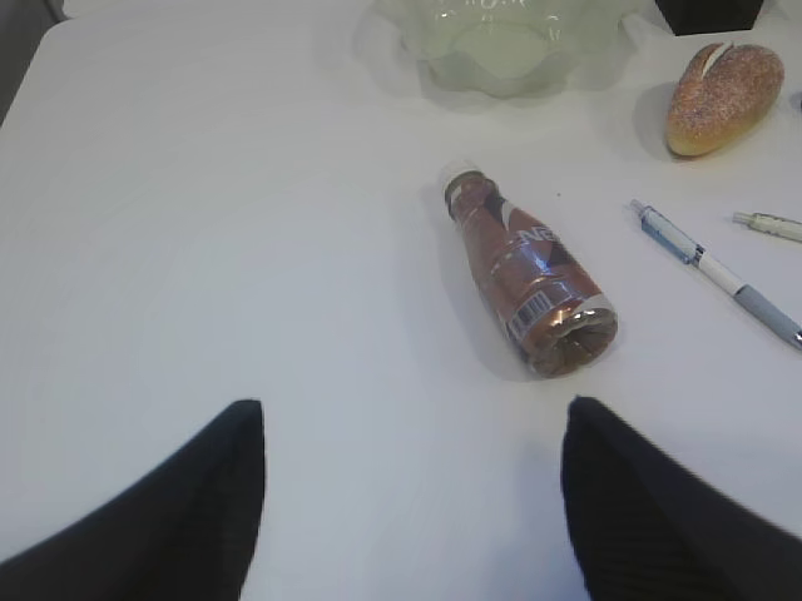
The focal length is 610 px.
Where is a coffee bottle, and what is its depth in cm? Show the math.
Pixel: (526, 277)
Endpoints: (481, 296), (557, 235)
Size in pixels = sqrt((557 - 481)**2 + (296 - 235)**2) = 97 px
Physical size ~ 5.7 cm
Depth = focal length * physical size / size in pixels = 610 * 5.7 / 97 = 35.8 cm
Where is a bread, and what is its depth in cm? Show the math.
Pixel: (723, 99)
Endpoints: (688, 158), (754, 44)
Size in pixels = sqrt((754 - 688)**2 + (158 - 44)**2) = 132 px
Physical size ~ 9.2 cm
Depth = focal length * physical size / size in pixels = 610 * 9.2 / 132 = 42.5 cm
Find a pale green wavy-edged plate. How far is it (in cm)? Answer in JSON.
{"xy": [501, 51], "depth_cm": 55.4}
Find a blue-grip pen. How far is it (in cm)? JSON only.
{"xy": [714, 268], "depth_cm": 39.5}
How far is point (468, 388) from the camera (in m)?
0.361
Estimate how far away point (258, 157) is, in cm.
49.6
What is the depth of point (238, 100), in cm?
54.2
